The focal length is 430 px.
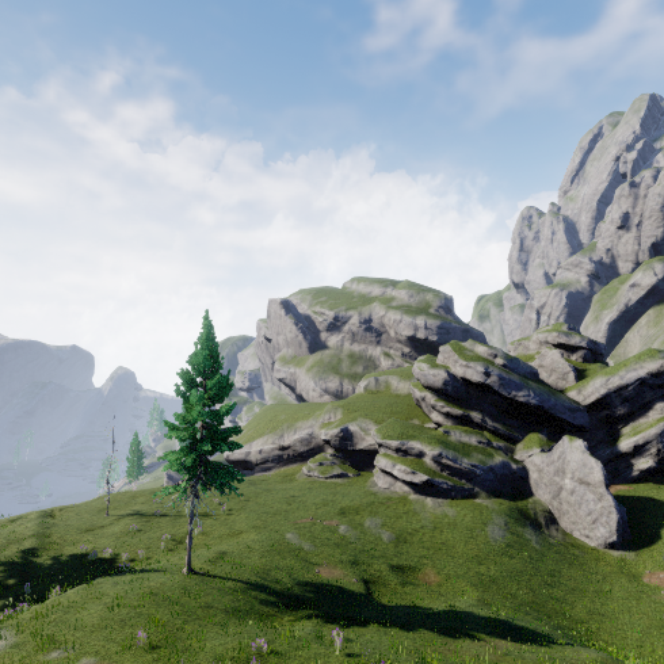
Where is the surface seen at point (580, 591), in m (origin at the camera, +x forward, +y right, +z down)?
(32.16, 17.75, 18.56)

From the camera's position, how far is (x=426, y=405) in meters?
52.2

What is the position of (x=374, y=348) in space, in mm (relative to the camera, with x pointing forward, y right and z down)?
(77341, 7549, 3124)

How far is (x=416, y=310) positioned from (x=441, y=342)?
7.73m

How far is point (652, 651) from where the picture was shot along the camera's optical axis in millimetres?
26098

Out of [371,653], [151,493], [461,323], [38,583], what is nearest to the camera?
[371,653]

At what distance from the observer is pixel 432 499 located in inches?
1662

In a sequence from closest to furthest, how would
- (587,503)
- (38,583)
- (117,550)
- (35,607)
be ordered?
(35,607) < (38,583) < (117,550) < (587,503)

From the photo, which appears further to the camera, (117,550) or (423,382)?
(423,382)

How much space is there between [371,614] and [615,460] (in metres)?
34.9

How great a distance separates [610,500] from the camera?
1501 inches

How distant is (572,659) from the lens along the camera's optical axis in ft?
70.6

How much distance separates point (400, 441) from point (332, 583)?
19.8 meters

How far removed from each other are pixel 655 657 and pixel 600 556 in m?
12.1

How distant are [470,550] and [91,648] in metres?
27.0

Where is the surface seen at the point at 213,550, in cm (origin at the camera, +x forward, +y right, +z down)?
(3039, -812, 1500)

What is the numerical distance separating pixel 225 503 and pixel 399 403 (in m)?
26.6

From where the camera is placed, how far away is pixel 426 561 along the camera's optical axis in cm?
3308

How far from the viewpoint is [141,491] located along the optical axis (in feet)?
149

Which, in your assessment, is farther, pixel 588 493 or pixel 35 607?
pixel 588 493

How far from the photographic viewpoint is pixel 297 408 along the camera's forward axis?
216 feet

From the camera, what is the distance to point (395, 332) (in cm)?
7560
